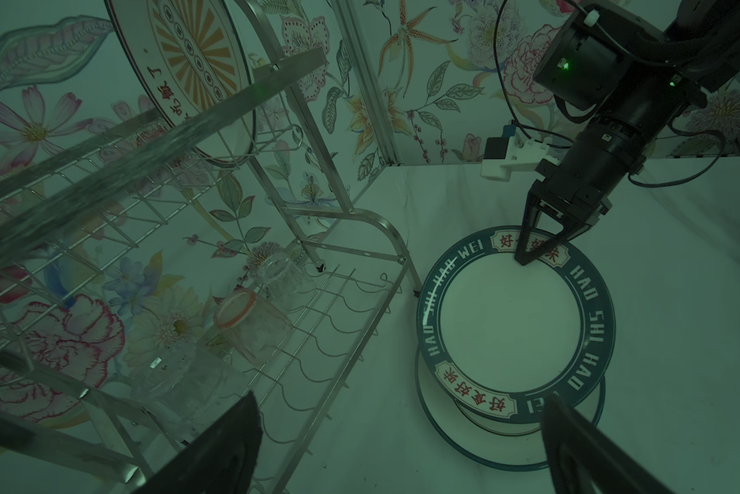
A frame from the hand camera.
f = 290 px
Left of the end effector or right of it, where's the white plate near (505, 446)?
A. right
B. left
A
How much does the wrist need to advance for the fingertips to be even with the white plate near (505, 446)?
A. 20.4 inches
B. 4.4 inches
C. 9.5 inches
B
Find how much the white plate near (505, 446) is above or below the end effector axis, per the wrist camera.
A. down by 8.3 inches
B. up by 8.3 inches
A
